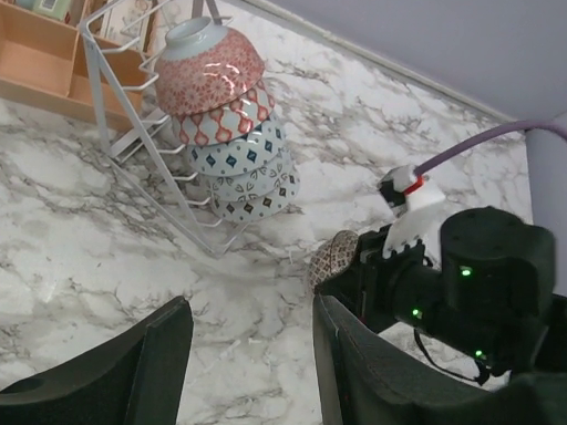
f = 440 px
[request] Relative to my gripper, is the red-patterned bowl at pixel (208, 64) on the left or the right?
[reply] I'm going with left.
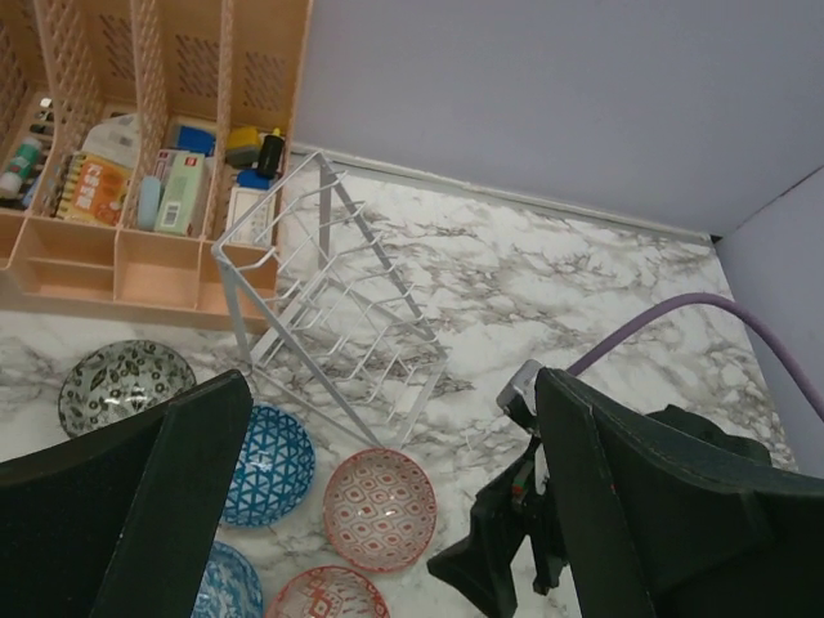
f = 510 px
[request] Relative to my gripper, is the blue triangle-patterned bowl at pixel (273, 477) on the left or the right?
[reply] I'm going with left.
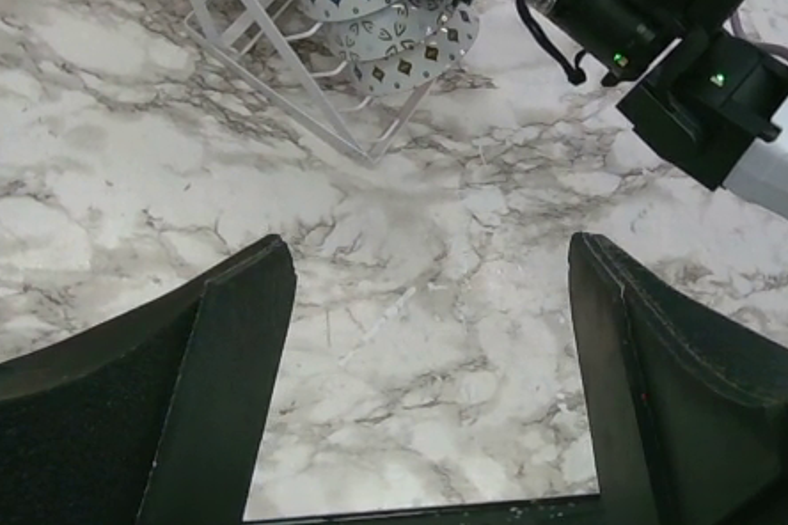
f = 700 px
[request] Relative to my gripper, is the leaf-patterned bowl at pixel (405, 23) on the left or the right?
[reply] I'm going with left.
